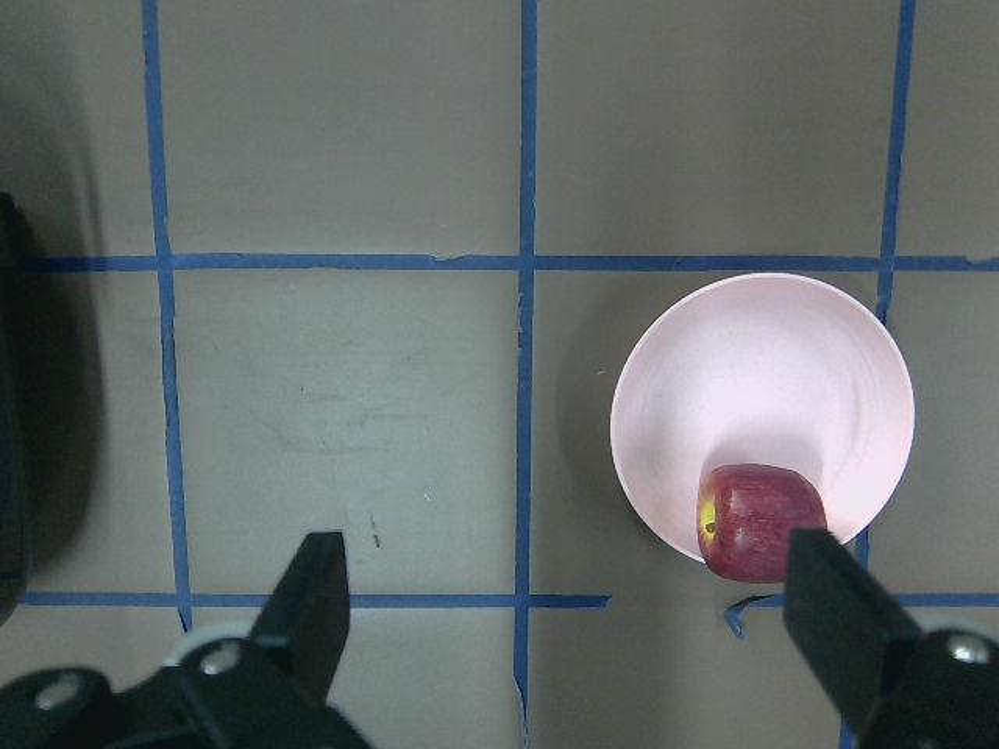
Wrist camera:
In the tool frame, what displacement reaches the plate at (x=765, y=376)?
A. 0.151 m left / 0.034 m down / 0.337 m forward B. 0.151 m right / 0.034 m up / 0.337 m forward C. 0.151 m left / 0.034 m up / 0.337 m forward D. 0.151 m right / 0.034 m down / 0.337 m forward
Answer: D.
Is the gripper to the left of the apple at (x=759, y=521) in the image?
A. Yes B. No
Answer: A.
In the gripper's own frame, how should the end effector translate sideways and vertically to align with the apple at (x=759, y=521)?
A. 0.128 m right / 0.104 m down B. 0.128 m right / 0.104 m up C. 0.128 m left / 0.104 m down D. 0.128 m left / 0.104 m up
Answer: A.
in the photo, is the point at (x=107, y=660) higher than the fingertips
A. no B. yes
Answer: A.
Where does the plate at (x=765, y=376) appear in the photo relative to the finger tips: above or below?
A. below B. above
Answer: B.
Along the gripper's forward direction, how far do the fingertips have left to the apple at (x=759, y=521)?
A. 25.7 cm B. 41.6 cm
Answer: A.
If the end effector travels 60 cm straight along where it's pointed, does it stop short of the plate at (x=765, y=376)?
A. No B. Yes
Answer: A.
